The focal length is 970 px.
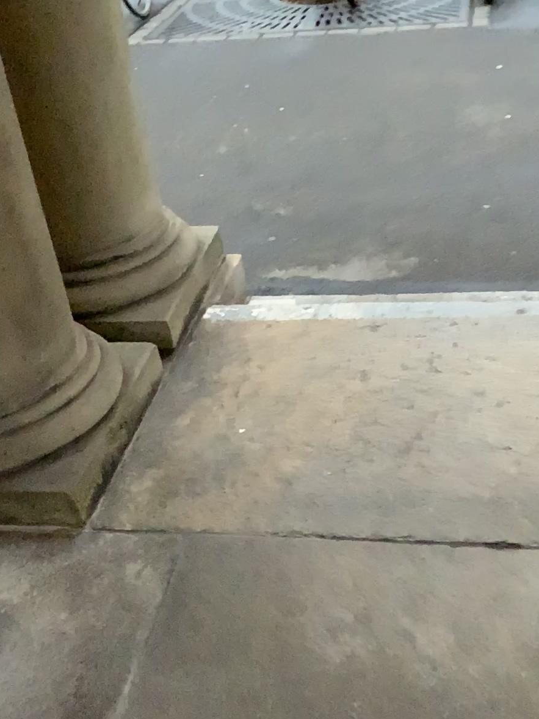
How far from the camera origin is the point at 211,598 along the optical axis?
1.80 m

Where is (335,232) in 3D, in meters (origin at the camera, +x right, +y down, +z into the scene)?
(0.24, -0.46, 3.54)

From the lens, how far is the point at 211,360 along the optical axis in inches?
99.5

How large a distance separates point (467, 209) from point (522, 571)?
2.08 meters

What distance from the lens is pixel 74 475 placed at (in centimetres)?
204

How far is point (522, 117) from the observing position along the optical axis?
4370 millimetres

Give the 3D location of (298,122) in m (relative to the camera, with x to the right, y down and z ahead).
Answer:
(0.14, -1.13, 4.61)

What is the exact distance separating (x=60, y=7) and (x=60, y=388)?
89cm

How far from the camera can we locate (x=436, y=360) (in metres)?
2.39

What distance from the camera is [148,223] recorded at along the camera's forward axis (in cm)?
259

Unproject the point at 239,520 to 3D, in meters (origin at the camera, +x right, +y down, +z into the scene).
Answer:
(-0.06, 0.33, 1.98)

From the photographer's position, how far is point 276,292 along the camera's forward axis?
3.19 m

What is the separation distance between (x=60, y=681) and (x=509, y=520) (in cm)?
88

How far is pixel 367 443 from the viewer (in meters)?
2.14

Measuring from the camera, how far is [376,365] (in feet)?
7.90

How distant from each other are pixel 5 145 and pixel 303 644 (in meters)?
1.08

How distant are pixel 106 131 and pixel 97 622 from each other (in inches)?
48.1
